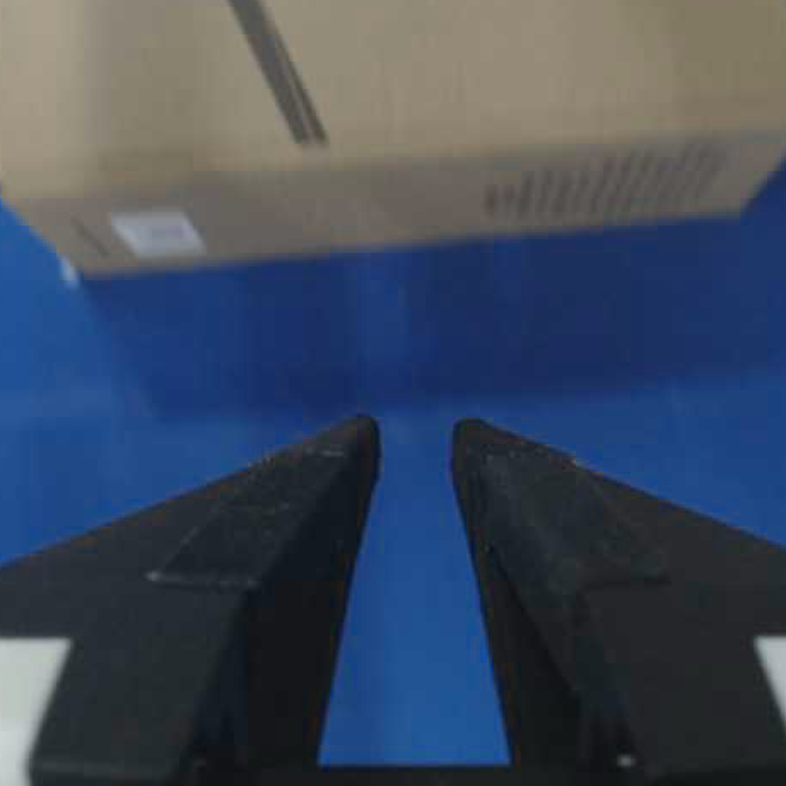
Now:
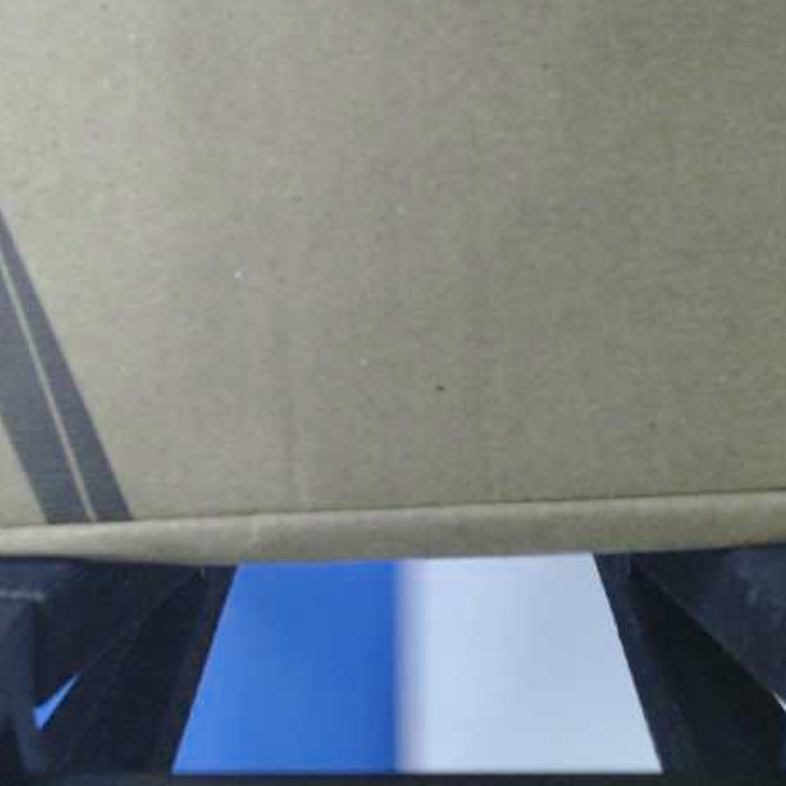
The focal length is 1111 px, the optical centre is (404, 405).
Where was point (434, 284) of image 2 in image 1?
out of view
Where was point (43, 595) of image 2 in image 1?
on the gripper
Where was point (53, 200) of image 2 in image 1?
out of view
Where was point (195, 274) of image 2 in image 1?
out of view
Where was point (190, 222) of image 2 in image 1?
out of view
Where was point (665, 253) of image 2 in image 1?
out of view
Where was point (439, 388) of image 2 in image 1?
out of view
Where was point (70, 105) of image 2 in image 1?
out of view
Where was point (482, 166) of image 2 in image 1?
out of view
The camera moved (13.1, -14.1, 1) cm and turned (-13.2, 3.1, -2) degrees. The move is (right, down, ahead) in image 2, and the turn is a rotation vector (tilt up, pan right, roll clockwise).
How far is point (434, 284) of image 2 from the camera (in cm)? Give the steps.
Same point in image 1: out of view, so can't triangulate
Depth ≈ 9.1 cm
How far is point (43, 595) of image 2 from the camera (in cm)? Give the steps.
Same point in image 1: it moves with the camera, so can't triangulate
Depth ≈ 8.8 cm
